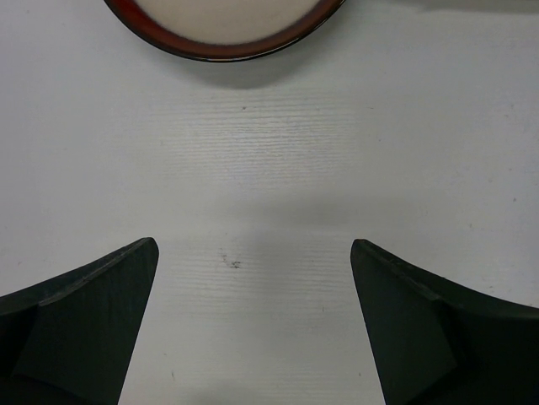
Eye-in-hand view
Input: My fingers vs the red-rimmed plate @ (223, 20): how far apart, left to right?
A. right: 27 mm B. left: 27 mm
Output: B.
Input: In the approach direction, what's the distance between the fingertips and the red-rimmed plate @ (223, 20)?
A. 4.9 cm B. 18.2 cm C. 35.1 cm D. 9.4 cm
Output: B.
